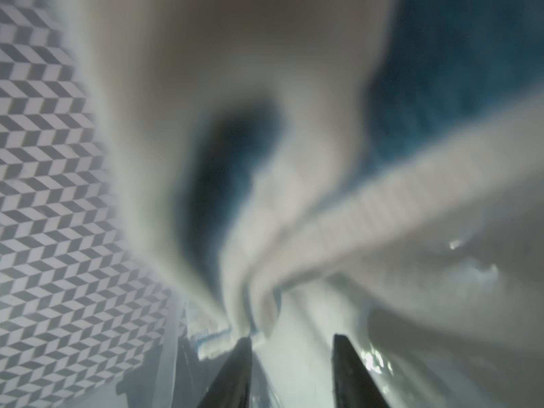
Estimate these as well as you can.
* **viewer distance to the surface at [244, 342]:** 0.083 m
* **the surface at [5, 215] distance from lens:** 0.410 m
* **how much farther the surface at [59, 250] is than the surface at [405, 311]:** 0.378 m
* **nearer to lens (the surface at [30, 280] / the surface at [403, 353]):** The surface at [403, 353]
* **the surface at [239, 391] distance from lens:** 0.067 m
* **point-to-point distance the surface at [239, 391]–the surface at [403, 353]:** 0.055 m
